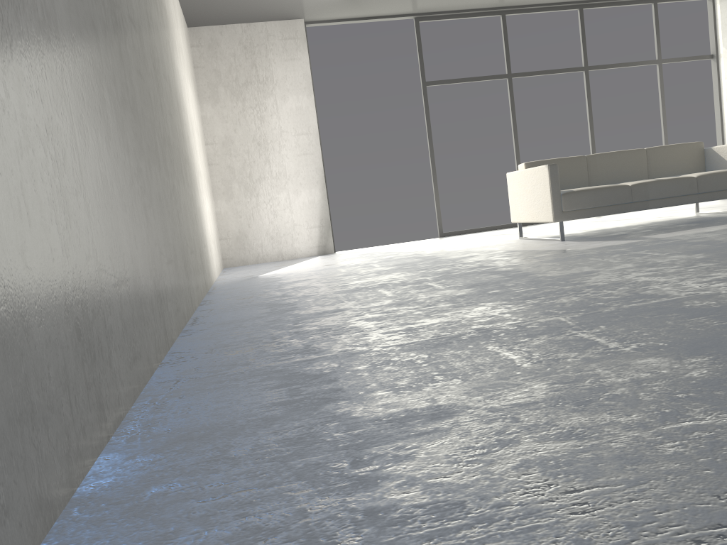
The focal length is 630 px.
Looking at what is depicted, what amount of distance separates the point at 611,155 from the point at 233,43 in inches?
154

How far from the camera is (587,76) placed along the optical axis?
741 cm

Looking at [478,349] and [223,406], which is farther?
[478,349]

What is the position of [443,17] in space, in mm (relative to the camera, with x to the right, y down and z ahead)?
(896, -2864, 7065)

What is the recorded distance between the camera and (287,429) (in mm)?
1284

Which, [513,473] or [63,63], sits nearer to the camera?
[513,473]

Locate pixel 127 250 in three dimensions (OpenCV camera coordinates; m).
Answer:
(-0.69, -0.07, 1.84)

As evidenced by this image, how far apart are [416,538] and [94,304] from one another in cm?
93

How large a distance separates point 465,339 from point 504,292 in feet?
2.86

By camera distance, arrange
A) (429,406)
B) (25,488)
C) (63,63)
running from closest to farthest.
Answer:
(25,488) < (429,406) < (63,63)

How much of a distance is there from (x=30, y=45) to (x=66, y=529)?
88 cm

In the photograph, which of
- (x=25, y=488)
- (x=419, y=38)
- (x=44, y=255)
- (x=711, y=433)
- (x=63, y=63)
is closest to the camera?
(x=25, y=488)

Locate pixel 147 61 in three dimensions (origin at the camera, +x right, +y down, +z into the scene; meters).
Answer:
(-0.99, -0.97, 2.89)

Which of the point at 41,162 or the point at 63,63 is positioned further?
the point at 63,63

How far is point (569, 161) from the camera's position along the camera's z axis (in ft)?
17.6

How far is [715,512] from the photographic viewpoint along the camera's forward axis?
776mm

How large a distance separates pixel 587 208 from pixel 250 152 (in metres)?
3.53

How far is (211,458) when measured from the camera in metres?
1.18

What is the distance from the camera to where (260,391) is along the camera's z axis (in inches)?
63.1

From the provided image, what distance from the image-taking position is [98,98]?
1.74 metres

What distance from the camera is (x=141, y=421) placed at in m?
1.48

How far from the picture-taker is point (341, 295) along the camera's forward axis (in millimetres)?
3275

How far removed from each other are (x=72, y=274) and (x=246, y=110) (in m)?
5.65
